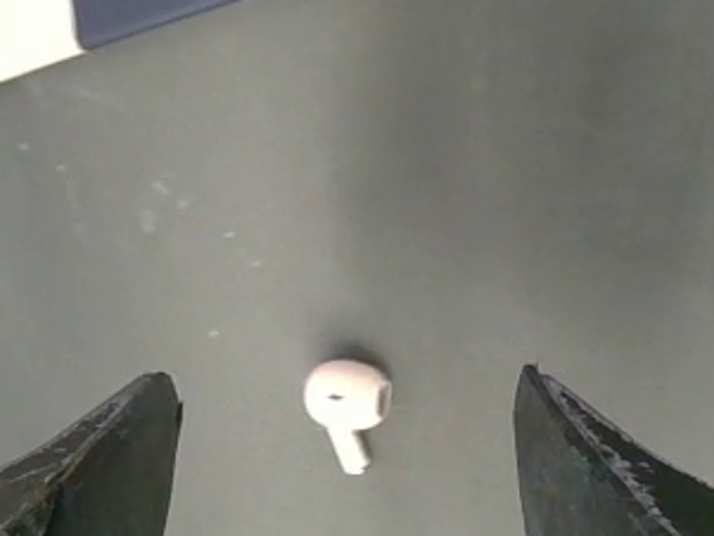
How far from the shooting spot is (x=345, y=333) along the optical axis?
0.690 feet

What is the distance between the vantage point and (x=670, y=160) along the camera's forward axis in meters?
0.161

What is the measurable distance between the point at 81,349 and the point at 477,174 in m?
0.132

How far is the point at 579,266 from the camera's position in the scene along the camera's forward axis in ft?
0.580

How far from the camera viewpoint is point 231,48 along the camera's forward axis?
0.194 metres

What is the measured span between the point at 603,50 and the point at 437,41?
31mm

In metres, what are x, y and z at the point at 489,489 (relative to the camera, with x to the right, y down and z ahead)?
(0.030, 0.050, 0.209)

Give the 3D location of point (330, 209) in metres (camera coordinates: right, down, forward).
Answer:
(-0.005, -0.012, 0.198)

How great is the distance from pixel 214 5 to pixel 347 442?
101mm

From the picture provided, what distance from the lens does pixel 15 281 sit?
10.18 inches

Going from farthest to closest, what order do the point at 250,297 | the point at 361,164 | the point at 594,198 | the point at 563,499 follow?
the point at 250,297 → the point at 361,164 → the point at 594,198 → the point at 563,499

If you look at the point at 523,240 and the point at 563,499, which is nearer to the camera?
the point at 563,499

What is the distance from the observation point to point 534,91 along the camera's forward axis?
0.167 meters

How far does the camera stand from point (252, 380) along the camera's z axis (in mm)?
230

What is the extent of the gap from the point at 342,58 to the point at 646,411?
0.092m

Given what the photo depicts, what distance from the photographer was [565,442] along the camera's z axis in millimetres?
113

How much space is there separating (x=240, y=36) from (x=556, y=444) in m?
0.113

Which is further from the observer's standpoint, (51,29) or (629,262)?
(51,29)

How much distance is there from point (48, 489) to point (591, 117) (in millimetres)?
112

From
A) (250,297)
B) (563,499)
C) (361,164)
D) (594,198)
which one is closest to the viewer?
(563,499)

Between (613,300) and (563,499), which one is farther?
(613,300)

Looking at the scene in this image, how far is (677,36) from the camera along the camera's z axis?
152 mm

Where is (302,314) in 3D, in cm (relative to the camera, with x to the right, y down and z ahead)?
(-1.2, 1.1, 21.4)
